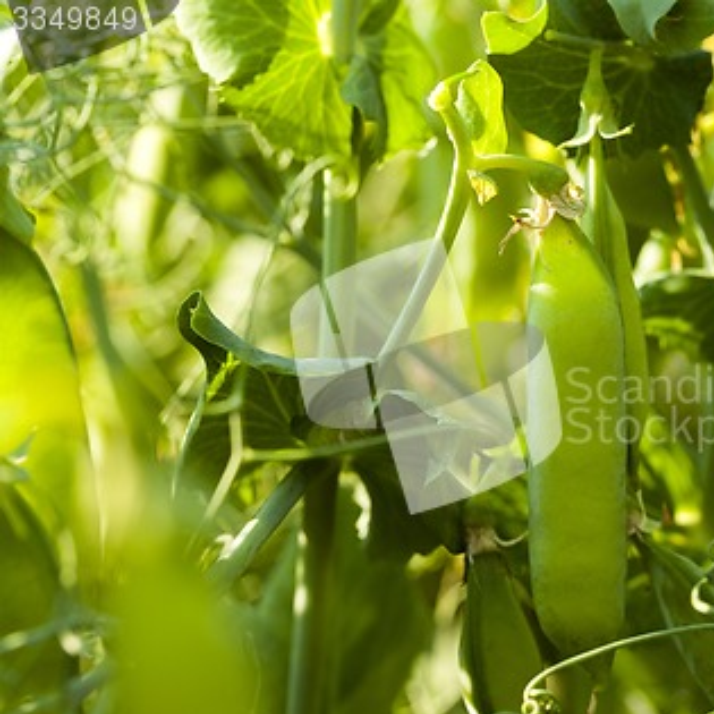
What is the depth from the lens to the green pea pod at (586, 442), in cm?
72.7
